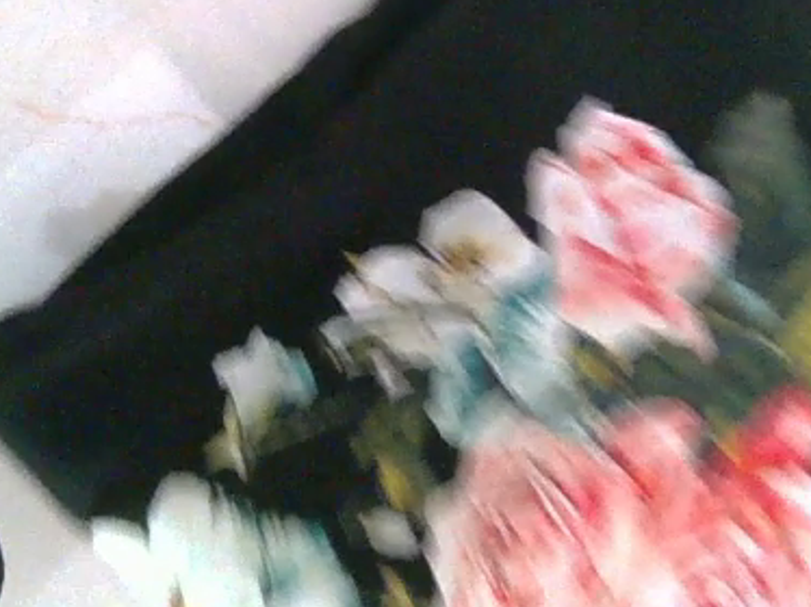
To bring the tool in line with the fabric at (x=480, y=399), nudge it right.
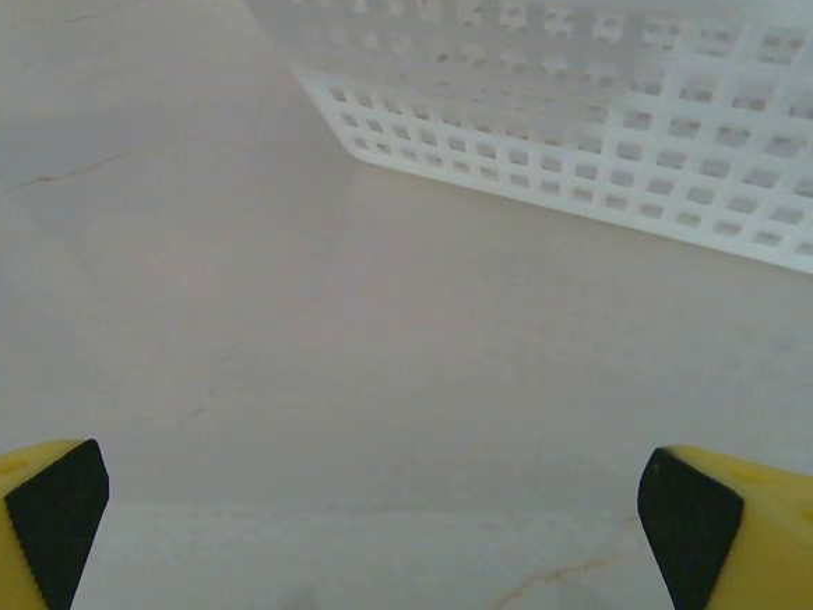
To bring the tool in line with the basket at (x=615, y=83), nudge it right.
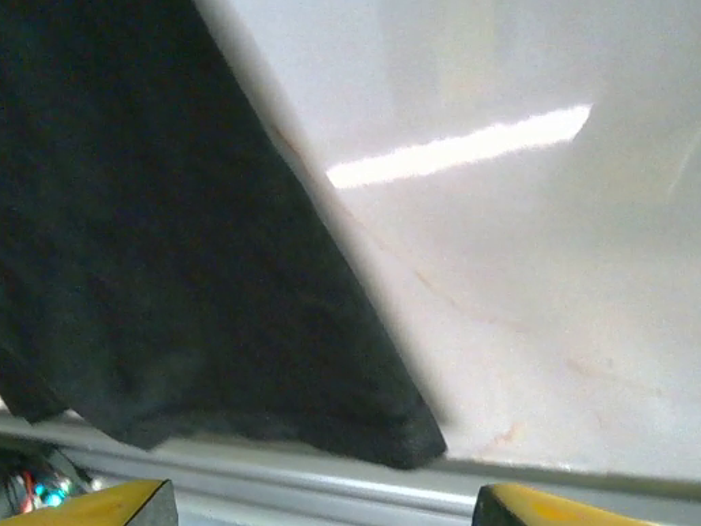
To bring the tool in line with the fabric at (x=104, y=228), nudge it left.
